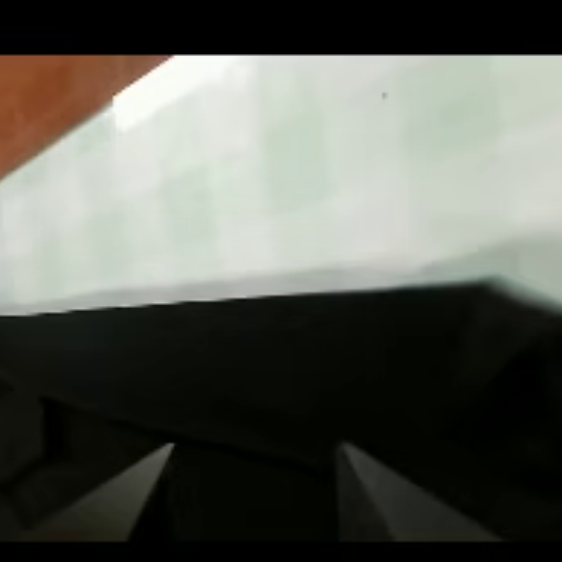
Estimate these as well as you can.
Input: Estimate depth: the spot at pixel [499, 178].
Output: 25.6 cm
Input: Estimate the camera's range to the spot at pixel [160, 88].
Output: 38.8 cm
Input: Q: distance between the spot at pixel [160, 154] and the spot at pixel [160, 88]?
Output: 3.7 cm
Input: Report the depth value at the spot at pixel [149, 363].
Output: 36.2 cm
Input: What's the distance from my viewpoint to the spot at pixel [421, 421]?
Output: 26.5 cm
